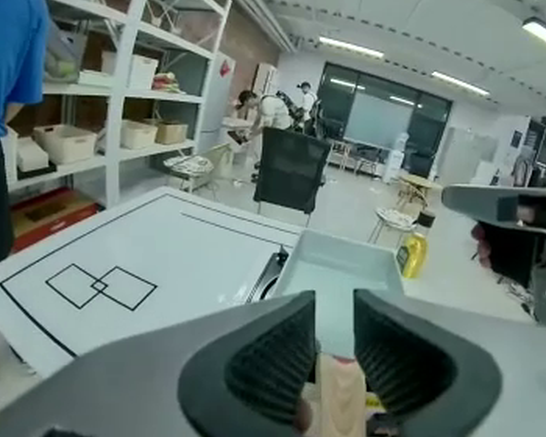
### Next: the surface at (x=197, y=202) or the surface at (x=532, y=63), which is closer to the camera?
(1) the surface at (x=532, y=63) (2) the surface at (x=197, y=202)
2

### Next: the surface at (x=457, y=278) or the surface at (x=167, y=308), which is closer to the camera?
(1) the surface at (x=457, y=278) (2) the surface at (x=167, y=308)
2

### Next: the surface at (x=446, y=139) or the surface at (x=303, y=186), which is closer to the camera?
(1) the surface at (x=303, y=186) (2) the surface at (x=446, y=139)
1

### What is the distance between the camera and the surface at (x=434, y=16)?
(1) 188 cm (2) 310 cm (3) 844 cm (4) 511 cm
1

### Determine the distance from the surface at (x=446, y=139) to the surface at (x=434, y=16).
(1) 79 cm (2) 149 cm (3) 282 cm (4) 42 cm
3

### How far do you reckon the surface at (x=167, y=308) is from the surface at (x=303, y=186)?
(1) 345 cm (2) 147 cm (3) 95 cm (4) 225 cm
2

